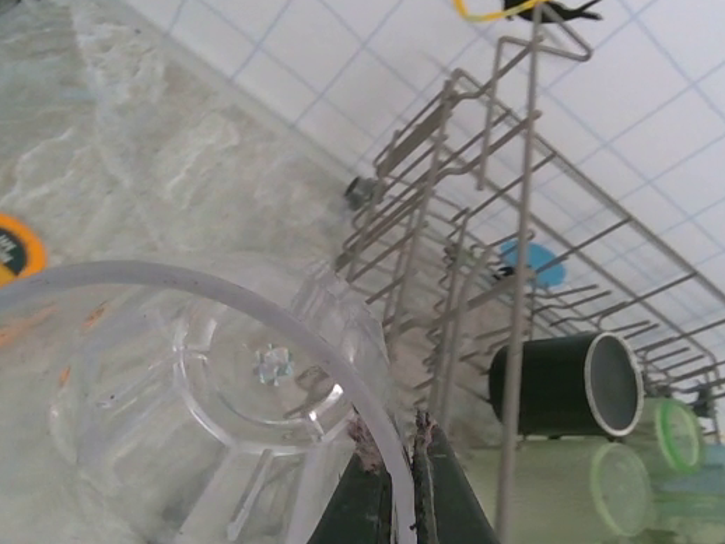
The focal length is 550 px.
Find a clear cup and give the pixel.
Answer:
(213, 407)

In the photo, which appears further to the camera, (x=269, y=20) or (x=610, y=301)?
(x=610, y=301)

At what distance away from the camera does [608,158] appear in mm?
509

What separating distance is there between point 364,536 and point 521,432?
43.1 cm

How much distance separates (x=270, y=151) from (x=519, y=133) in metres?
0.235

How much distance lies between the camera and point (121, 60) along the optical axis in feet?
1.536

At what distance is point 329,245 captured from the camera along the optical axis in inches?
19.96

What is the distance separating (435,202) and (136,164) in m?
0.290

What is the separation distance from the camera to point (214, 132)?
0.491m

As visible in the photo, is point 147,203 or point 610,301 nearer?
point 147,203

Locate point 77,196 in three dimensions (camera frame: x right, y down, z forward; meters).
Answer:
(-0.200, -0.053, 0.394)

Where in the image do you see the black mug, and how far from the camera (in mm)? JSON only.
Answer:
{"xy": [563, 382], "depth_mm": 406}

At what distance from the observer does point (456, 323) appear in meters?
0.514

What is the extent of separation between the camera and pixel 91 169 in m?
0.409

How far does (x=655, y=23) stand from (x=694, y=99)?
80 mm

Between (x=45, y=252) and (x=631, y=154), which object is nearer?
(x=45, y=252)

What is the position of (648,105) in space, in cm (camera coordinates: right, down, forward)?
(25.0, -14.5, 46.2)

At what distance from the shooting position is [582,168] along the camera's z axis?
52.4 centimetres

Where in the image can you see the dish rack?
(535, 183)

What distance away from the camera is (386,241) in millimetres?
532
